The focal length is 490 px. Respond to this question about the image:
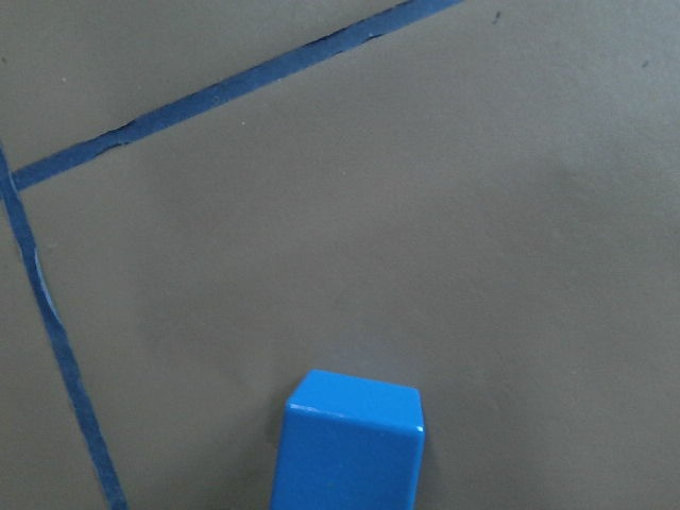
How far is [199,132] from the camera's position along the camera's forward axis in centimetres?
22.9

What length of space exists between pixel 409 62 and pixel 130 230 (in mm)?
151

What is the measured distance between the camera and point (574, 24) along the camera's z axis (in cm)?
21.0

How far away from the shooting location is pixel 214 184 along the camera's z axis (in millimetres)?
229

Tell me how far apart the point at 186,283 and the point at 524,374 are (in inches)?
6.25

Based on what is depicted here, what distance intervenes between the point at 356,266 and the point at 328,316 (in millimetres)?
26

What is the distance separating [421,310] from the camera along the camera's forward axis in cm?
21.9

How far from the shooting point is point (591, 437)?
0.699ft

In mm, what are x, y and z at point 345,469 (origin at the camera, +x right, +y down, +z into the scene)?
(2, 77, 176)

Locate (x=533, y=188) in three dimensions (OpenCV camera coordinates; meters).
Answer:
(0.083, -0.028, 0.213)

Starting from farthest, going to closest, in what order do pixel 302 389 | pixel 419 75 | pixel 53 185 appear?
pixel 53 185 → pixel 419 75 → pixel 302 389

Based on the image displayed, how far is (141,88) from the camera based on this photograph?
0.232 meters

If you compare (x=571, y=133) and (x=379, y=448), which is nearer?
(x=379, y=448)

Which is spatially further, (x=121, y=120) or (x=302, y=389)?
(x=121, y=120)

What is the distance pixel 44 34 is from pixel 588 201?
0.265 meters

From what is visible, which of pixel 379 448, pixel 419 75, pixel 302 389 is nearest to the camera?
pixel 379 448

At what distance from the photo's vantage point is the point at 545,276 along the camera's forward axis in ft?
0.700

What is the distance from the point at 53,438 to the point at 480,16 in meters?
0.282

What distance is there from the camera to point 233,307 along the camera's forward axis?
22.9cm

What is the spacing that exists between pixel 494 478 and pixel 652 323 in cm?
9.6

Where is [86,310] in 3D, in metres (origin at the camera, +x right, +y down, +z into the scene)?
(-0.123, 0.028, 0.237)

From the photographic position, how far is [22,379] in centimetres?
24.2

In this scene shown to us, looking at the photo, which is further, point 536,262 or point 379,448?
point 536,262
